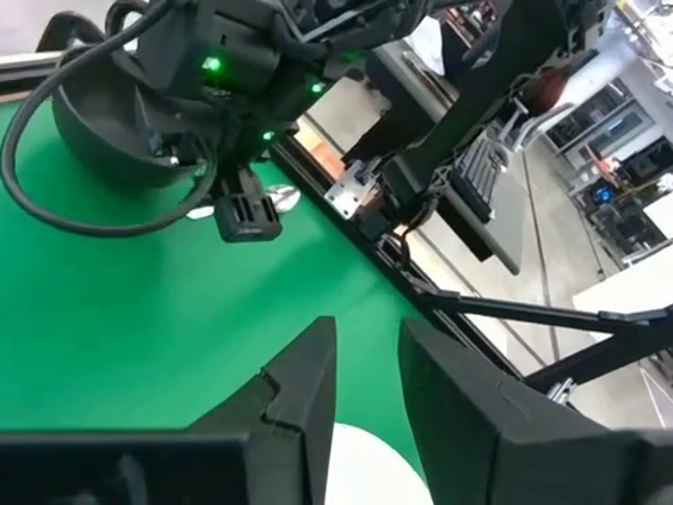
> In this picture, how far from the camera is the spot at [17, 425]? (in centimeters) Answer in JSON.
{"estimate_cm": 28.7}
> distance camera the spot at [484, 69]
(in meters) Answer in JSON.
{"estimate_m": 0.473}
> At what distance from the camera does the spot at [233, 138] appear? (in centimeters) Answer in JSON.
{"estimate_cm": 34.1}
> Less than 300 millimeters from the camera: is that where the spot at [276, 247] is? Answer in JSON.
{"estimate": false}
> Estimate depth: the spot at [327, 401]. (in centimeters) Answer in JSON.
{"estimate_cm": 8.2}
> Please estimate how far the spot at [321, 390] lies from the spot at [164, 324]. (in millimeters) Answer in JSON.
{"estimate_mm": 360}
